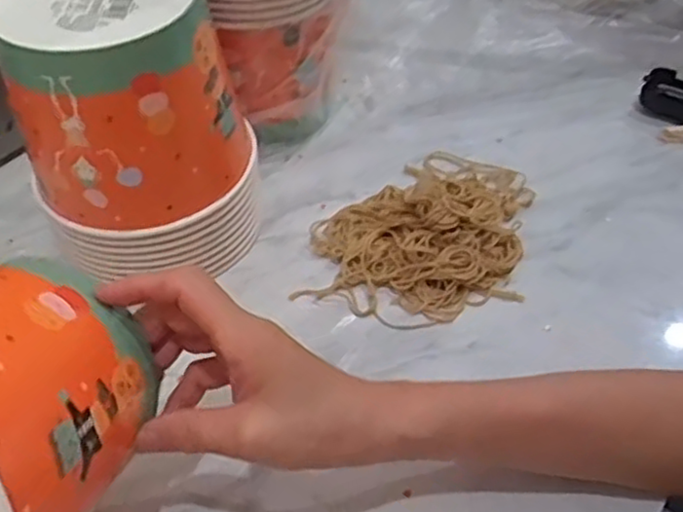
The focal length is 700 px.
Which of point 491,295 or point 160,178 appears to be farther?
point 491,295

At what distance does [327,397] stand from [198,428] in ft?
0.213

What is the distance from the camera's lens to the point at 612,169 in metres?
0.610

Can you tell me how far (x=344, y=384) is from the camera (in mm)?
359

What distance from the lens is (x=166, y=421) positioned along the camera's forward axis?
0.356 m

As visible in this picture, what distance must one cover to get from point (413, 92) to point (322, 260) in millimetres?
214

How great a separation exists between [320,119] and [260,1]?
0.472ft

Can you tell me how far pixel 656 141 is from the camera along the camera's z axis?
2.062ft

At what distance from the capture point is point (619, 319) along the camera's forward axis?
0.508 meters

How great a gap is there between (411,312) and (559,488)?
6.24 inches

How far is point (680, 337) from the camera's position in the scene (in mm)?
490

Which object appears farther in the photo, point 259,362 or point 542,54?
point 542,54

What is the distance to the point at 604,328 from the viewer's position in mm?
504

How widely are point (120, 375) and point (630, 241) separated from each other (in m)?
0.406

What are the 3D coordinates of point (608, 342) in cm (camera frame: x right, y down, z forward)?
(19.4, 6.3, 49.7)

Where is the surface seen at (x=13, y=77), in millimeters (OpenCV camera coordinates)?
(-196, -107, 426)

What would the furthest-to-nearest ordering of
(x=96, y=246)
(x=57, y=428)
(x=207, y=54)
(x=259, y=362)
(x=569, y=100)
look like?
(x=569, y=100)
(x=96, y=246)
(x=207, y=54)
(x=259, y=362)
(x=57, y=428)

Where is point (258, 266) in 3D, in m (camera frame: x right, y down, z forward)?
(-0.063, 0.008, 0.539)

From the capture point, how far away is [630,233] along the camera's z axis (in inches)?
21.92

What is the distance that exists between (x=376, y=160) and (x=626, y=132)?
0.768 feet

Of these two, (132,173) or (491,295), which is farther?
(491,295)

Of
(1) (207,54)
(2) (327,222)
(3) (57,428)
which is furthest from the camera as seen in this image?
(2) (327,222)

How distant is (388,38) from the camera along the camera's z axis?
75.7 centimetres
